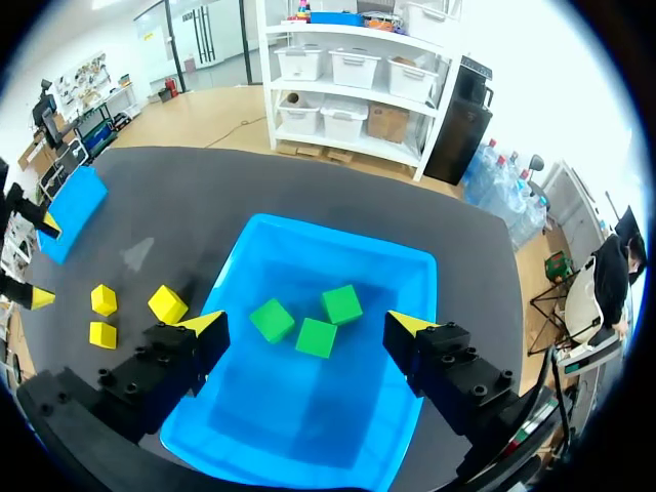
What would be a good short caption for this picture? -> Robot arms sorting coloured cubes
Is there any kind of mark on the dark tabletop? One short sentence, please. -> Yes, there is a lighter grey patch on the left side of the tabletop.
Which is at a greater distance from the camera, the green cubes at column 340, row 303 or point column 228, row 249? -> Point column 228, row 249.
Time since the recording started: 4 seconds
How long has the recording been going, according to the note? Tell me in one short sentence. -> The recording has been going for 4 seconds.
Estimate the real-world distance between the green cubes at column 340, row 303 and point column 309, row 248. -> 5.7 centimeters.
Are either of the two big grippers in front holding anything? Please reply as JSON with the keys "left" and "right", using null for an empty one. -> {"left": null, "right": null}
